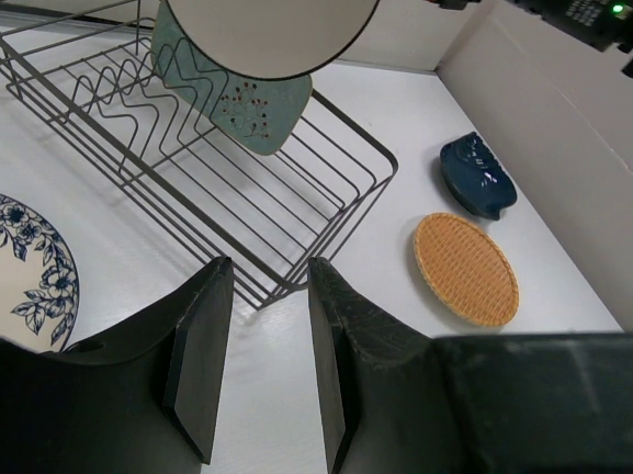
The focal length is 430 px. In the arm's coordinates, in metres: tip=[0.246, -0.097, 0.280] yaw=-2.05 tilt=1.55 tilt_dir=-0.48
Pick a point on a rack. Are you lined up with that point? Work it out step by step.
Rack: at (275, 211)
Where the gripper would land if it went straight down: (147, 428)
Gap right in the image ~ 0.107 m
Gap up in the image ~ 0.258 m
Image right, in the arm's axes = (cos(yaw), sin(yaw)) = (cos(-2.05), sin(-2.05)) = (-0.461, -0.887)
Image up, in the arm's axes = (-sin(yaw), cos(yaw)) = (0.887, -0.461)
Move = gap right * image right + gap up * image up = 0.107 * (-0.461, -0.887) + 0.258 * (0.887, -0.461) = (0.180, -0.214) m
Goal = tip + move = (0.246, -0.097) + (0.180, -0.214) = (0.426, -0.311) m
Distance to move = sqrt(0.180**2 + (-0.214)**2) = 0.280 m
Lined up (within 0.02 m)? 0.280 >= 0.02, so no
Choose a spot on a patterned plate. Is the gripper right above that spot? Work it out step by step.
Patterned plate: at (4, 281)
Where the gripper would land if it went straight down: (147, 428)
Gap right in the image ~ -0.144 m
Gap up in the image ~ 0.106 m
Image right, in the arm's axes = (cos(yaw), sin(yaw)) = (cos(-2.05), sin(-2.05)) = (-0.461, -0.887)
Image up, in the arm's axes = (-sin(yaw), cos(yaw)) = (0.887, -0.461)
Move = gap right * image right + gap up * image up = -0.144 * (-0.461, -0.887) + 0.106 * (0.887, -0.461) = (0.160, 0.079) m
Goal = tip + move = (0.246, -0.097) + (0.160, 0.079) = (0.406, -0.018) m
Distance to move = sqrt(0.160**2 + 0.079**2) = 0.178 m
Lined up (within 0.02 m)? 0.178 >= 0.02, so no
